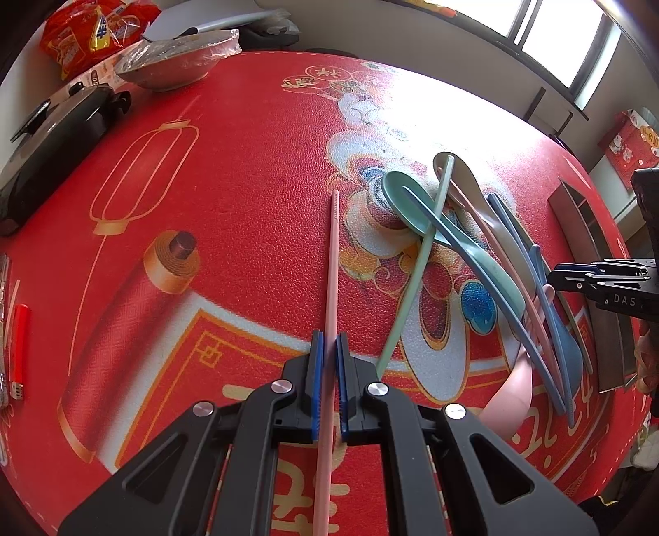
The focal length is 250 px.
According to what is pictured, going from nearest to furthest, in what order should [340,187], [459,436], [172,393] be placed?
[459,436] < [172,393] < [340,187]

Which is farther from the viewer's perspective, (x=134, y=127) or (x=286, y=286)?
(x=134, y=127)

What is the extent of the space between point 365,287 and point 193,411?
4.40 inches

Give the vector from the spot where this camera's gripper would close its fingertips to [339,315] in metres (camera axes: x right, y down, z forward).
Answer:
(0.007, -0.012, 0.007)

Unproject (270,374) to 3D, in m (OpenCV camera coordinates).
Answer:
(-0.028, 0.051, 0.118)

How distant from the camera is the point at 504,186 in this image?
9.06 inches

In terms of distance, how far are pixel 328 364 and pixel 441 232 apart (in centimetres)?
10.6

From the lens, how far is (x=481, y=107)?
1.202 feet

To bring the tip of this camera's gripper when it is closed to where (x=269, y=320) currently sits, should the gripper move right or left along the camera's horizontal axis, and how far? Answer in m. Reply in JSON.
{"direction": "left", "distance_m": 0.030}

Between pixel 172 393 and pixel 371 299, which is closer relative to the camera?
pixel 172 393

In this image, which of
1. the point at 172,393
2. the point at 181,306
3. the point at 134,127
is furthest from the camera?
the point at 134,127

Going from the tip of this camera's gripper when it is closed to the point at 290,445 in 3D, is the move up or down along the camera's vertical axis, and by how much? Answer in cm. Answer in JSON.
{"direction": "down", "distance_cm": 4.9}

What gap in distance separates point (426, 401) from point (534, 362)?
0.09 meters

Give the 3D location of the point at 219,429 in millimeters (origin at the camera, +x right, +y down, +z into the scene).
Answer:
(-33, 48, 63)

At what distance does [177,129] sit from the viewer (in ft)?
0.66

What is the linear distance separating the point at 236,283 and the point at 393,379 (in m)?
0.10

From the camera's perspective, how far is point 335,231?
0.526ft

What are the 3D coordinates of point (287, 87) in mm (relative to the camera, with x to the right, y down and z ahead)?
(-51, -242, 261)

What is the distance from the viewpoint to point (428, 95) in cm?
32.3

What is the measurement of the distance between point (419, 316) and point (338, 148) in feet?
0.52

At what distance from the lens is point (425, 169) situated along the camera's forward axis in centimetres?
21.1

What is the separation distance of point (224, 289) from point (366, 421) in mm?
104

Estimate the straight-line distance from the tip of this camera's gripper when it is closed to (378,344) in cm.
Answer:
2.9

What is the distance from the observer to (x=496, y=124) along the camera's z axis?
1.104 ft

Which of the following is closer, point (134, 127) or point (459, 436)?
point (459, 436)

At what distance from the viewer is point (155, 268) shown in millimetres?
134

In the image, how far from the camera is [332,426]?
0.11 m
